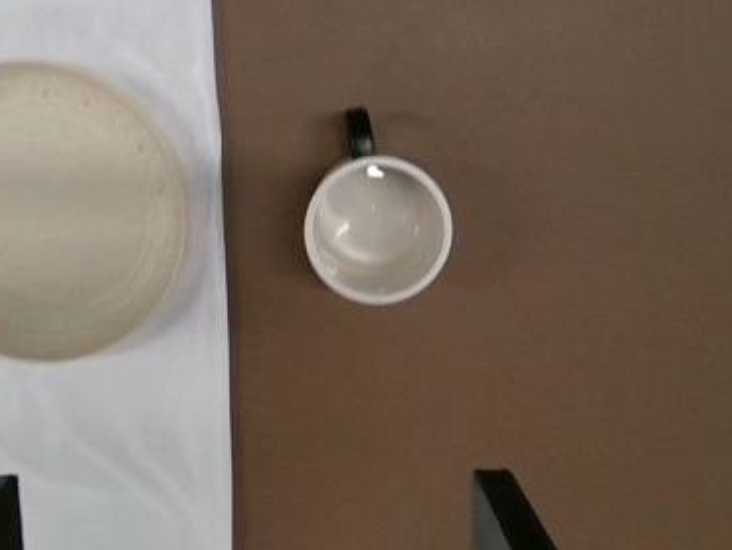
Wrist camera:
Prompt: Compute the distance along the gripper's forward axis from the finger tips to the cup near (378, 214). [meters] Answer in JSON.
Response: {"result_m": 0.407}

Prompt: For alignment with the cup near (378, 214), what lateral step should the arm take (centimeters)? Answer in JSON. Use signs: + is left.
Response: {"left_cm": -7.5}

